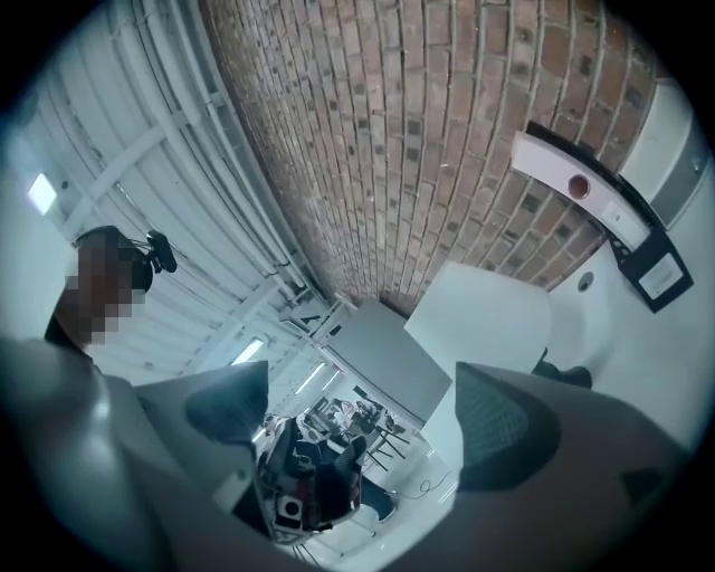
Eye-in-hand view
**Which is closer: the shade @ (480, 325), pixel (426, 148)?**
The shade @ (480, 325).

**Is pixel (368, 164) in excess of 30 inches from the lens? Write 1 for yes and 0 for no.**
0

**Checking: how far is pixel (212, 305) from my camera right now?**
61.6 inches.

**what is distance of pixel (334, 247) to the camera**
48.6 inches.

**How far from the camera would you say pixel (330, 340) is?**
43.8 inches.

**Check whether the distance from the camera to pixel (385, 351) exceeds 60 inches. Write 1 for yes and 0 for no.**
0

**What distance separates pixel (368, 140) from the camera?**
17.8 inches.

